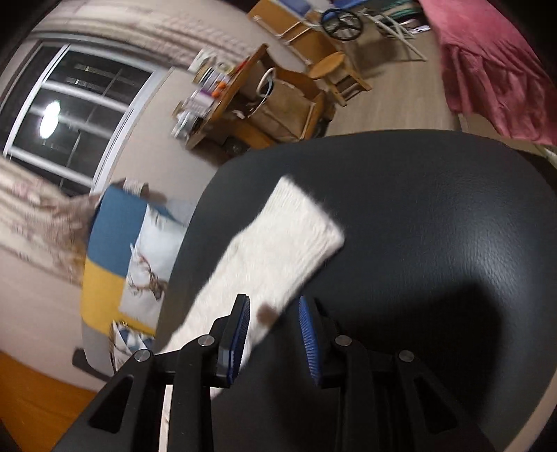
which is deeper the dark table at (435, 226) or the point at (266, 275) The point at (266, 275)
The point at (339, 261) and the point at (163, 337): which is further from the camera? The point at (163, 337)
Which of these two is further from the camera: the point at (181, 329), the point at (278, 301)? The point at (181, 329)
Distance of the point at (205, 263) from the lens (cm)? Approximately 29.3 centimeters
